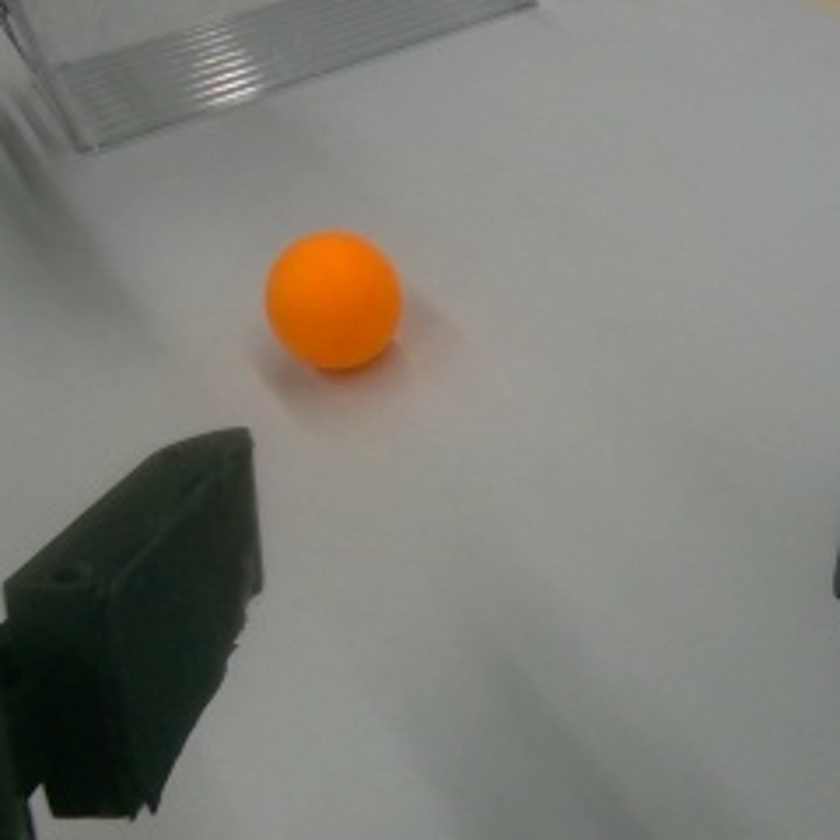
how wide the ball is? Report lengths in m. Tell me briefly.

Just about 0.040 m.

